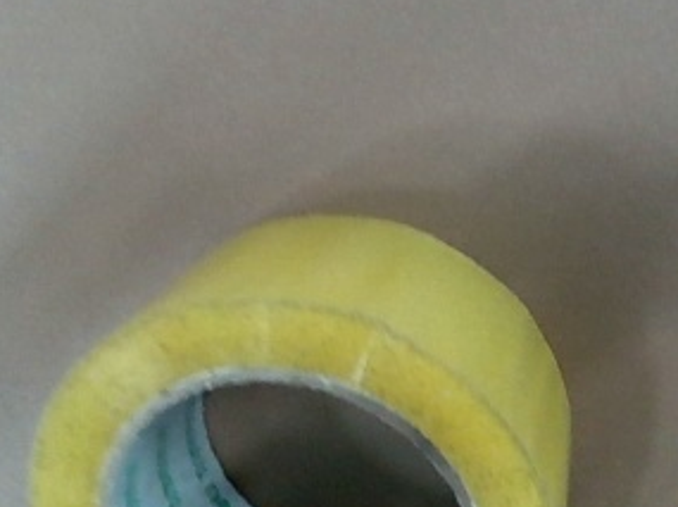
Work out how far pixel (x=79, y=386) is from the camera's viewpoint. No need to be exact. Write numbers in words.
Seventeen centimetres.
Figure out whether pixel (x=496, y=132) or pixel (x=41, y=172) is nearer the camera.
Pixel (x=496, y=132).
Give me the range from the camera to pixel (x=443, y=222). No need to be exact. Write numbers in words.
Twenty centimetres.
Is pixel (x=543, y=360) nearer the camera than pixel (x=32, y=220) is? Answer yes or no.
Yes.
